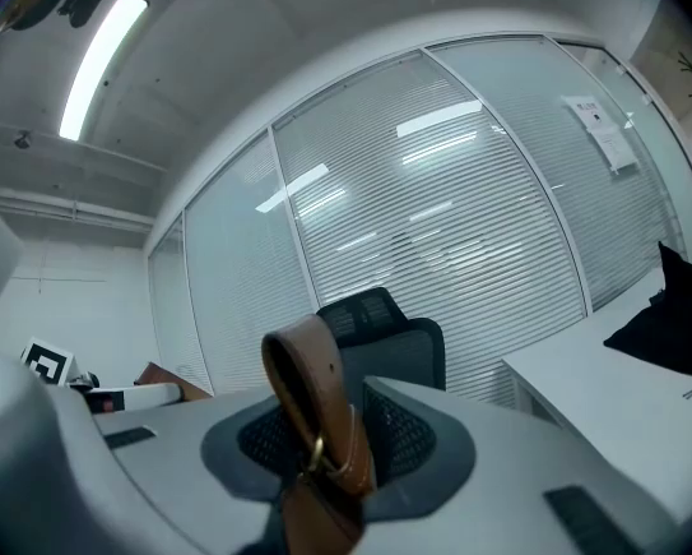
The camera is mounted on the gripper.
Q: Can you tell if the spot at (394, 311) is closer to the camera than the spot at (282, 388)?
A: no
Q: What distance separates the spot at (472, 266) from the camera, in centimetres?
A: about 65.3 cm
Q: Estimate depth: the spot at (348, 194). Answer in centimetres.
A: about 84.1 cm
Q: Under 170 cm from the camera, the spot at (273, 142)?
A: yes
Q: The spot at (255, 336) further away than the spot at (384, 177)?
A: yes
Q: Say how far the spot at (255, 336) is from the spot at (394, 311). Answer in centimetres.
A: about 79.9 cm
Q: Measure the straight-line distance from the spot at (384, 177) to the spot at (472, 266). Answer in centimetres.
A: about 51.5 cm
